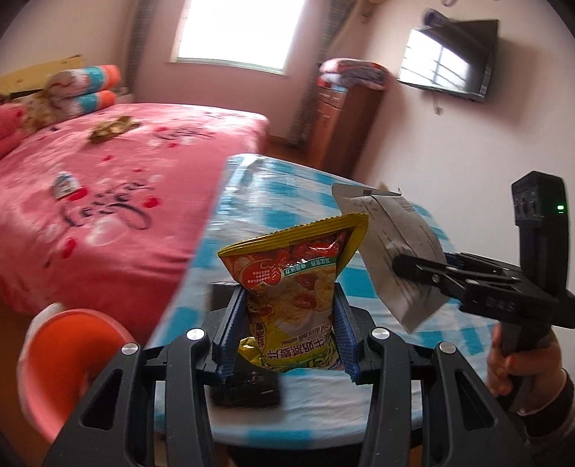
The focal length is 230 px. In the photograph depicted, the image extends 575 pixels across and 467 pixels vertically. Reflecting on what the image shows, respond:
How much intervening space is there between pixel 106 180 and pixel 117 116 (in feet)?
3.469

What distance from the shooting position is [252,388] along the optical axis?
16.2cm

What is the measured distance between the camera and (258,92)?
2.347 meters

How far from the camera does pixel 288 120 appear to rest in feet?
8.467

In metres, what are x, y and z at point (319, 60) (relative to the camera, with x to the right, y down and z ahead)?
(0.357, -1.937, 2.041)

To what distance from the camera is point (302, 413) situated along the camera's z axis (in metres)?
0.159

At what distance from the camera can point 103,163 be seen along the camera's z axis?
0.598 metres

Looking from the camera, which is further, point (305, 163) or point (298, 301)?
point (305, 163)

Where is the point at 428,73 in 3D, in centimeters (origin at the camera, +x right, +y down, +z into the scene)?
(76.6, -87.3, 85.2)

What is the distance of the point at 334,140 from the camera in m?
1.693

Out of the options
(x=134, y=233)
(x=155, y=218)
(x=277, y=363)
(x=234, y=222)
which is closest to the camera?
(x=277, y=363)

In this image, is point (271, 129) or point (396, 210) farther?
point (271, 129)

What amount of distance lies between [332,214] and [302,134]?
245.1cm

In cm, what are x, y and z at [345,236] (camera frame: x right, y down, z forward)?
(2.9, 0.1, 11.3)

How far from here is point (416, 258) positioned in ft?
0.516

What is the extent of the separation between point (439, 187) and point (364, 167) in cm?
85.2

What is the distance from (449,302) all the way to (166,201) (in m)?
0.651

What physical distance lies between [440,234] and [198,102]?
9.291 ft

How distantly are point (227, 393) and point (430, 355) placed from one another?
0.160m

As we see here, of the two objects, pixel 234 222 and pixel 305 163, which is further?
pixel 305 163

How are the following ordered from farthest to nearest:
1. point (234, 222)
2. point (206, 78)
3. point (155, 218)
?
1. point (206, 78)
2. point (155, 218)
3. point (234, 222)

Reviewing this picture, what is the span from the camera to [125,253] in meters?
0.342

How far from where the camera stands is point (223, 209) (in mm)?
355
